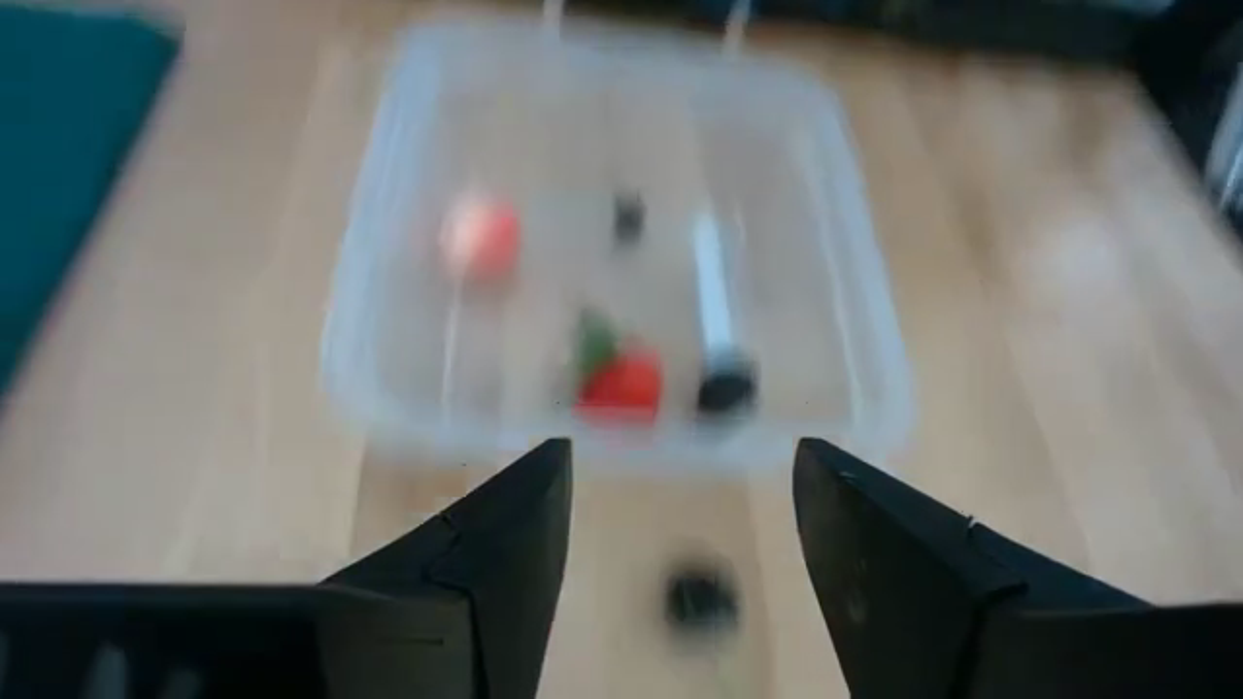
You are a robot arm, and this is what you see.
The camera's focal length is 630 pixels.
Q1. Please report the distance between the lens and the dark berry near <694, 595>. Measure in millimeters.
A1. Somewhere near 212 millimeters.

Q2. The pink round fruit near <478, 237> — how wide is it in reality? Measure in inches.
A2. Looks like 1.1 inches.

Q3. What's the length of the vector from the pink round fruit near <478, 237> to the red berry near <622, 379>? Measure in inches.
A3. My estimate is 3.1 inches.

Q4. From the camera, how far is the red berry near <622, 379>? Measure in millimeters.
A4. The red berry near <622, 379> sits about 220 millimeters away.

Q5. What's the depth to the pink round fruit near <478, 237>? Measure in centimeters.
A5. 23.8 centimeters from the camera.

